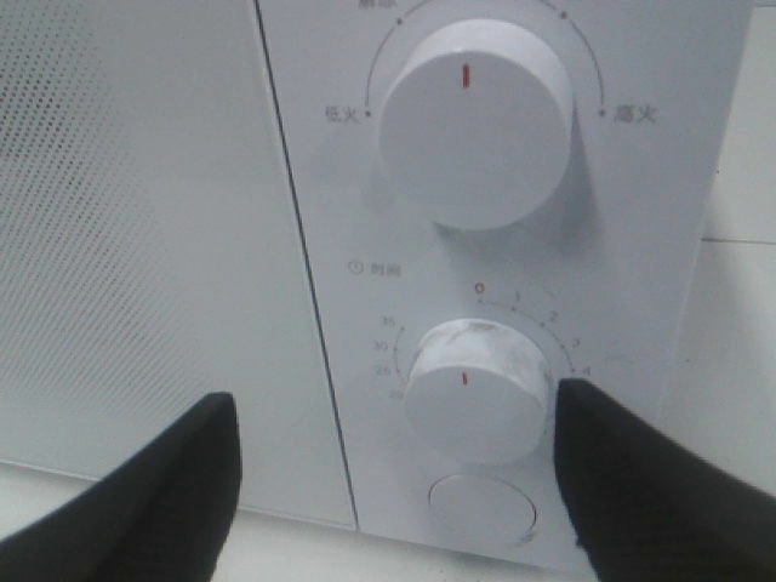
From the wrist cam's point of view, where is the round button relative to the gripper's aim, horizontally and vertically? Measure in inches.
1.1 in right / 2.5 in down.
